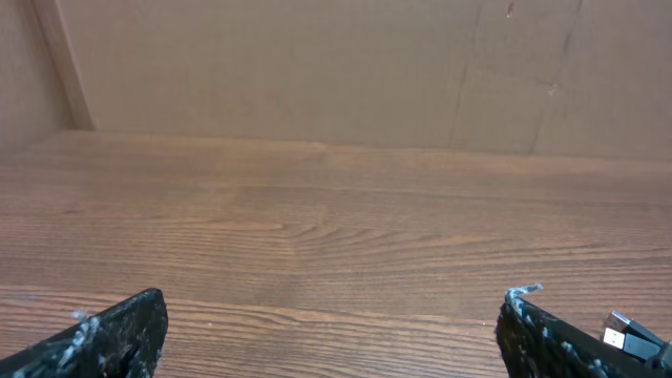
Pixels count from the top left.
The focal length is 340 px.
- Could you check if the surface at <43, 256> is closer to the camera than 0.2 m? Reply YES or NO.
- NO
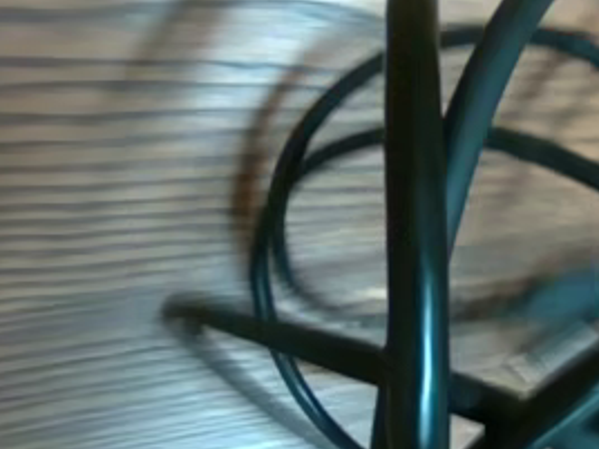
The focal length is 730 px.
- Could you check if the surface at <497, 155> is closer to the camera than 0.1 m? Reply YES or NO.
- NO
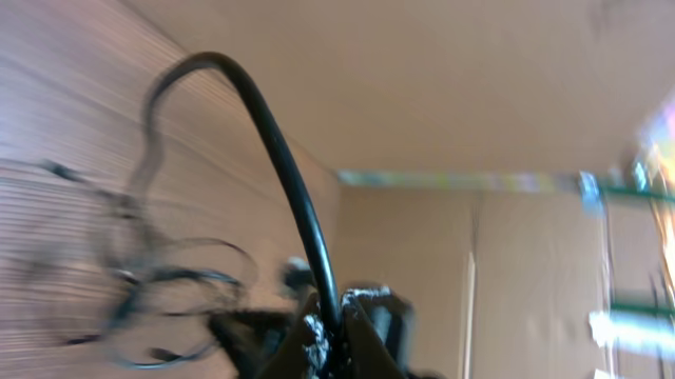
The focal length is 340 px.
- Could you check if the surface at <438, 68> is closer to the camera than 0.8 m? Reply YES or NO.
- YES
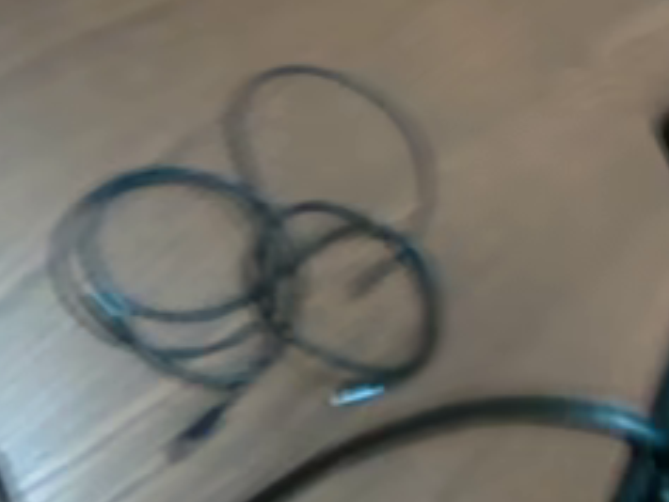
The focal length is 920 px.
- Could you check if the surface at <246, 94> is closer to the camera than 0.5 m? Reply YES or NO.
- NO
